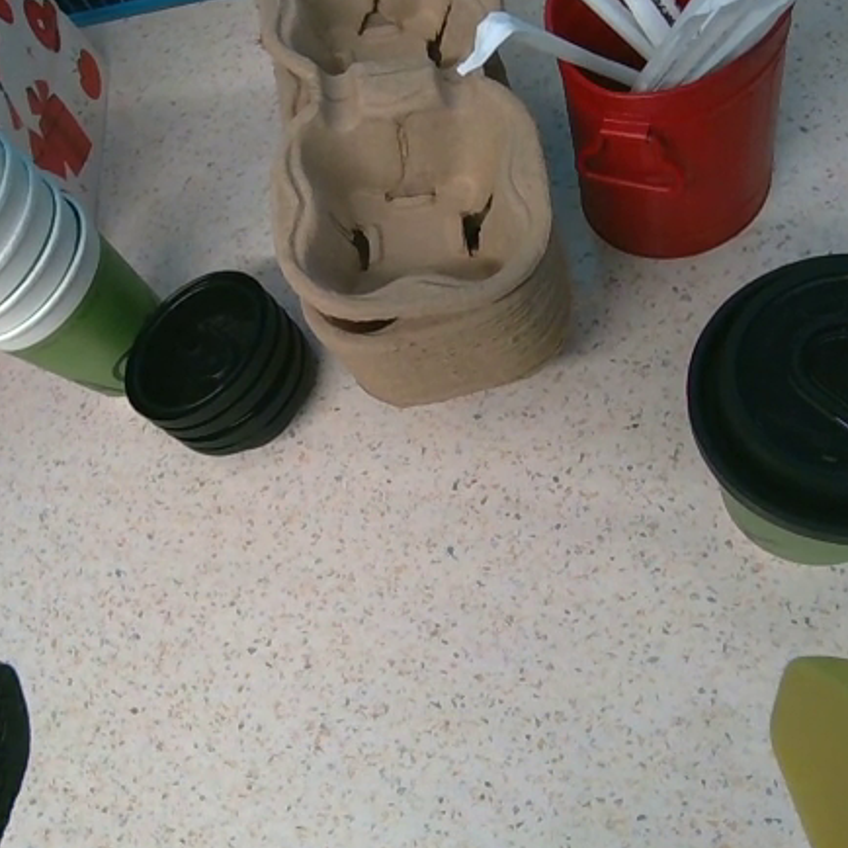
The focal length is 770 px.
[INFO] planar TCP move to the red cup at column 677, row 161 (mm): right by 117, then up by 27
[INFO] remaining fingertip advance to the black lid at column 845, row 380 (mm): 128
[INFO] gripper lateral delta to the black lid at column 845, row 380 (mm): right by 128
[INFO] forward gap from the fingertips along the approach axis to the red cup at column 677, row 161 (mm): 253
